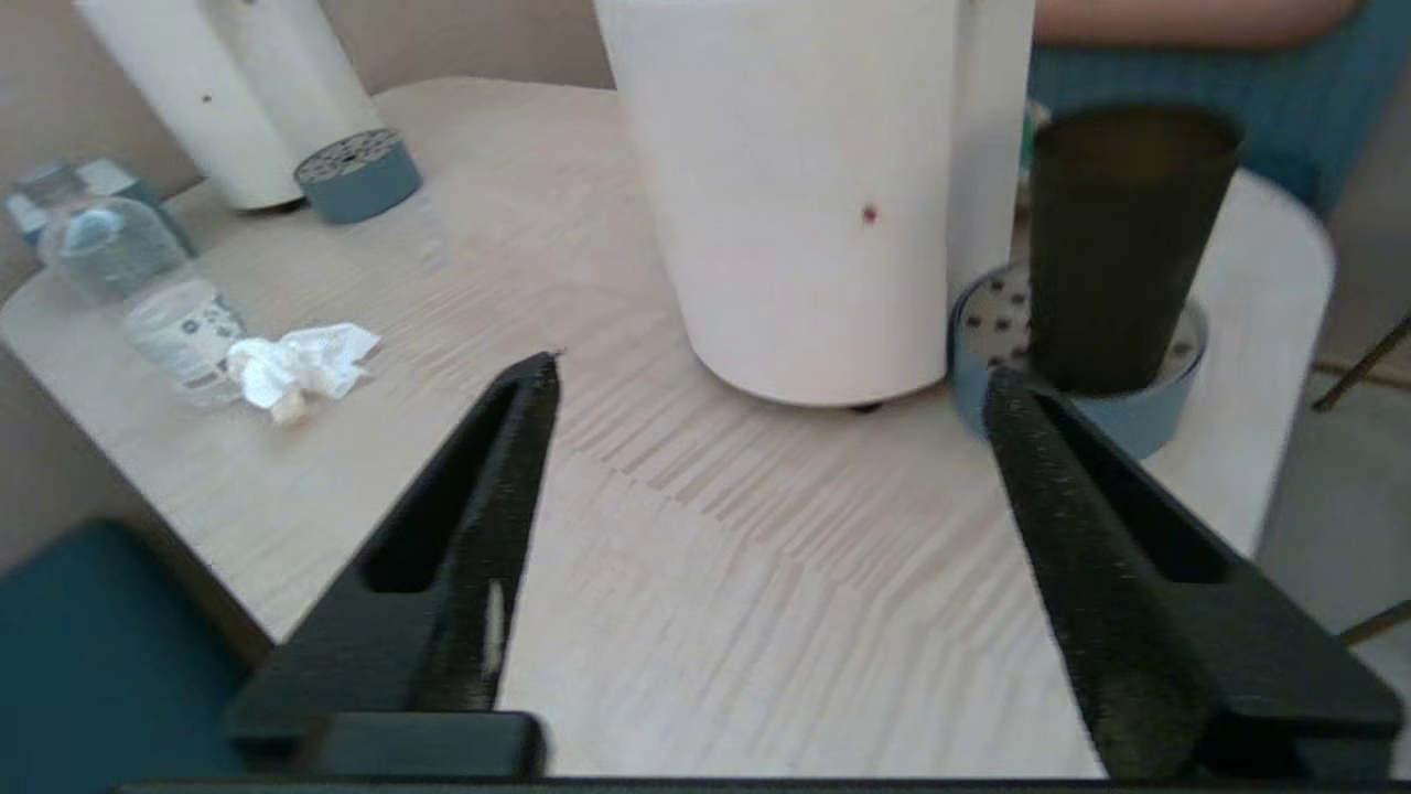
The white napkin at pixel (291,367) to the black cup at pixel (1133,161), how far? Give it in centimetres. 56.8 centimetres
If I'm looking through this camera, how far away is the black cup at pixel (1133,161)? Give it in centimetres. 32.4 centimetres
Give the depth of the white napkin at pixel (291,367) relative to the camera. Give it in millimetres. 550 millimetres
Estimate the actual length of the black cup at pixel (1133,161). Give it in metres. 0.133 metres
